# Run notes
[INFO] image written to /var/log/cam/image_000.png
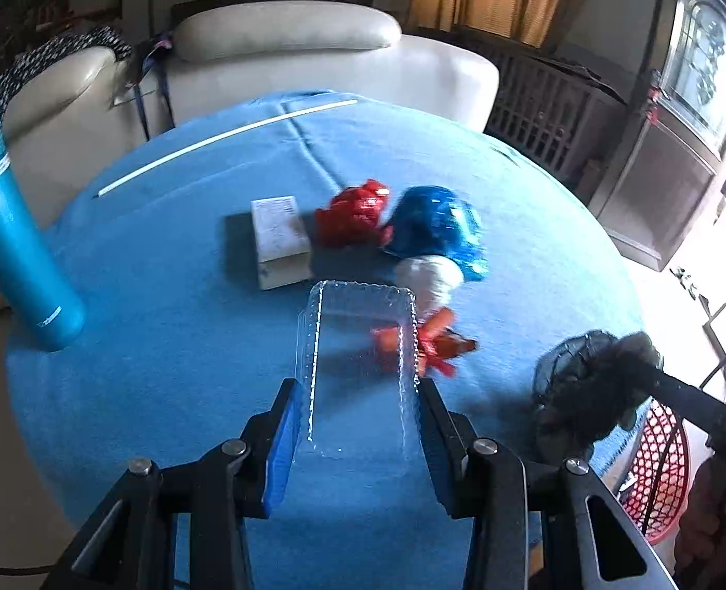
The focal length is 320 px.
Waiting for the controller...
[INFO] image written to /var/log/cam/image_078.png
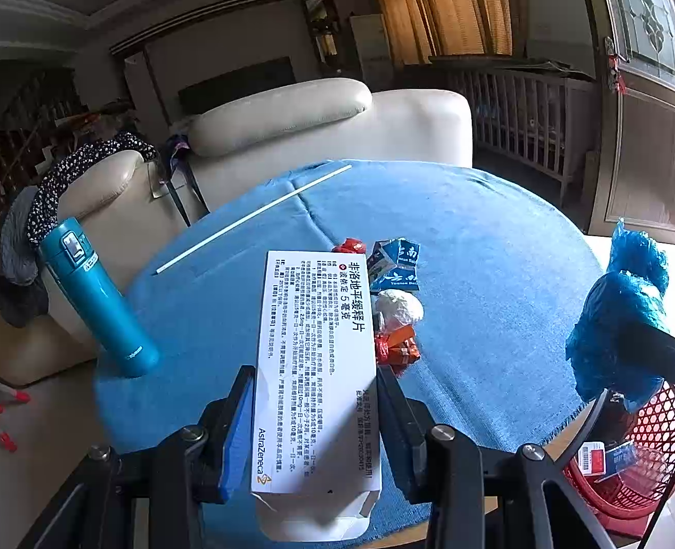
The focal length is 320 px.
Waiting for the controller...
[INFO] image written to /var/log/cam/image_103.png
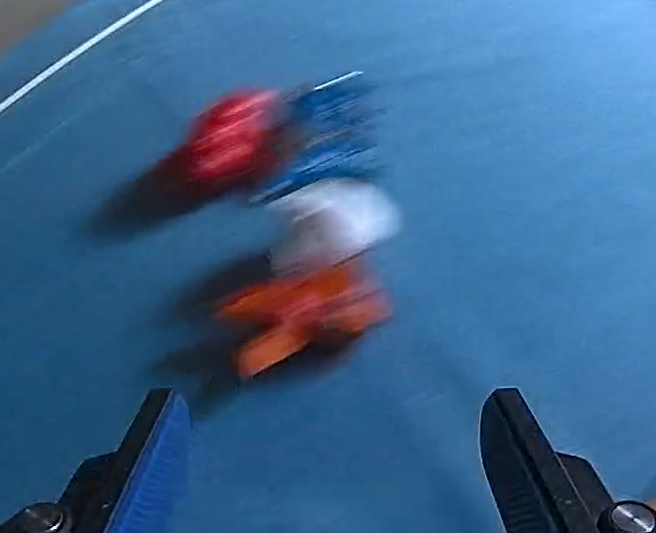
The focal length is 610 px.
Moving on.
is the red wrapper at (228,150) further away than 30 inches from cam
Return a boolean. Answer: False
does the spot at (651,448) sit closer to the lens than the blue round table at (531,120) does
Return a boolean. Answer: True
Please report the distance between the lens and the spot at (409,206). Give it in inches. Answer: About 14.4 inches.
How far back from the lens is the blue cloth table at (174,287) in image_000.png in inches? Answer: About 9.9 inches.
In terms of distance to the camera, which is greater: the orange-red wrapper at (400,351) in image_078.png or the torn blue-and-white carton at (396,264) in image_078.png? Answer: The torn blue-and-white carton.
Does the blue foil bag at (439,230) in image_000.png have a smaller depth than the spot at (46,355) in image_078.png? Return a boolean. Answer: True
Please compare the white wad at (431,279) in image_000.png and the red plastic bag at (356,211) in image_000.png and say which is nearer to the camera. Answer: The white wad.
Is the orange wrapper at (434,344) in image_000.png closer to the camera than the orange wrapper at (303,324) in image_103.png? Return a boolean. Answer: True
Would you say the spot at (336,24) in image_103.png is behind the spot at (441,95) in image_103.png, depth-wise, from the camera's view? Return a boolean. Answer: True
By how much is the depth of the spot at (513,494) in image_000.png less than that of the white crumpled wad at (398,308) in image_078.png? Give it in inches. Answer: 10.7 inches.
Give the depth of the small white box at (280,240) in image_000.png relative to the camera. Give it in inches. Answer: About 10.9 inches.
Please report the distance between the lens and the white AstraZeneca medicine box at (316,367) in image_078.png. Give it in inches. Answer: About 4.4 inches.
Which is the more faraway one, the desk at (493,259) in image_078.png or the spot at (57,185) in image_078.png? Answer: The spot at (57,185) in image_078.png.
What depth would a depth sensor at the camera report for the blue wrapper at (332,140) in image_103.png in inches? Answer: About 16.6 inches.
